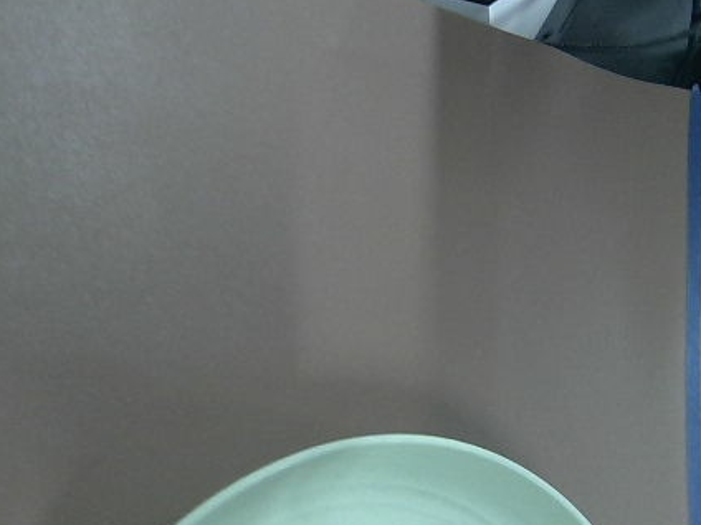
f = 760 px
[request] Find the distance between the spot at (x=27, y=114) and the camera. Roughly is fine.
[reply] The spot at (x=27, y=114) sits about 9 in away.
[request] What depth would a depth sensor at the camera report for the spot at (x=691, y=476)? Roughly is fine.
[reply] The spot at (x=691, y=476) sits about 14 in away.
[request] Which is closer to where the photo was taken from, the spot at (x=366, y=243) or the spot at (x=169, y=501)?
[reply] The spot at (x=169, y=501), I think.
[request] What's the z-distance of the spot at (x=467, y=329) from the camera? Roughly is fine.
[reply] Depth: 12 in.
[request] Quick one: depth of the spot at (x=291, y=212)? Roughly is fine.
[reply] Estimated at 10 in.
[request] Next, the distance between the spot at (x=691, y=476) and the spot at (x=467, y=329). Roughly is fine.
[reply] My estimate is 5 in.
